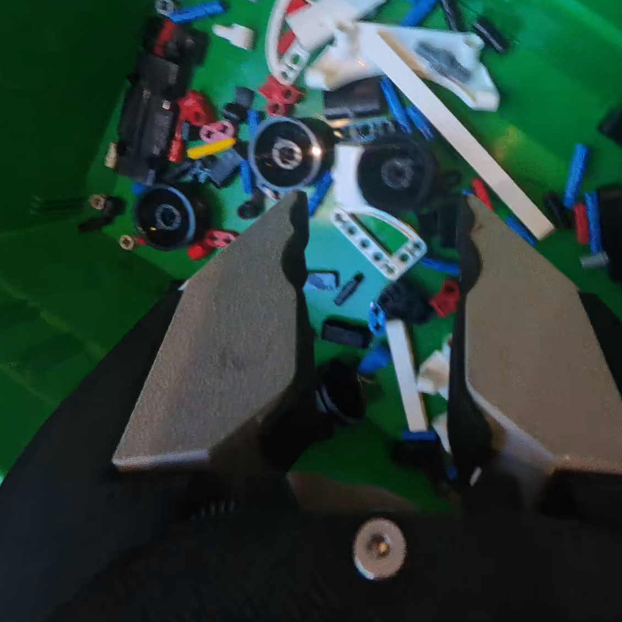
<question>How far would I have to move to get from the spot at pixel (127, 135) to the spot at pixel (491, 57) in a straight line in cm?</question>
<answer>The spot at pixel (127, 135) and the spot at pixel (491, 57) are 16.2 cm apart.</answer>
<question>What's the distance to the spot at pixel (75, 107) from the camera position in cm?</question>
<answer>The photo places the spot at pixel (75, 107) at a depth of 19.7 cm.</answer>
<question>Is the camera closer to the spot at pixel (137, 244) than to the spot at pixel (86, 27)? Yes or no?</question>
<answer>No.</answer>
<question>How much is the distance from the spot at pixel (137, 244) to the spot at pixel (86, 27) in cm?</question>
<answer>Between the spot at pixel (137, 244) and the spot at pixel (86, 27), the distance is 9.8 cm.</answer>
<question>So which is further, the spot at pixel (267, 166) or the spot at pixel (491, 57)?</question>
<answer>When the spot at pixel (267, 166) and the spot at pixel (491, 57) are compared by camera distance, the farther is the spot at pixel (267, 166).</answer>
